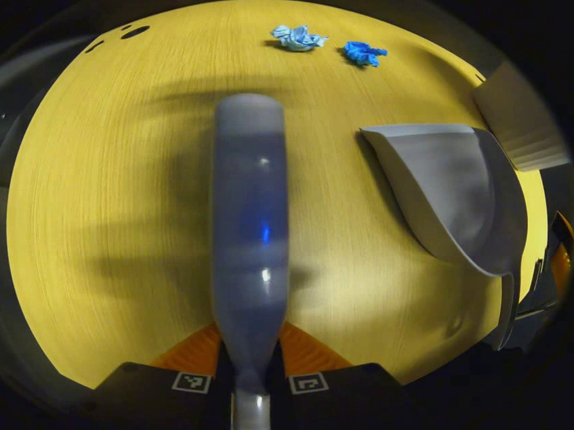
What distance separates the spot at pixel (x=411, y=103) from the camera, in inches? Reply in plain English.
Somewhere near 7.6 inches.
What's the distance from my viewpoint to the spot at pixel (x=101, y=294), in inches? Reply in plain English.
4.5 inches.
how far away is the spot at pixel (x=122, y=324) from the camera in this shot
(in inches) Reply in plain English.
I'd estimate 4.6 inches.
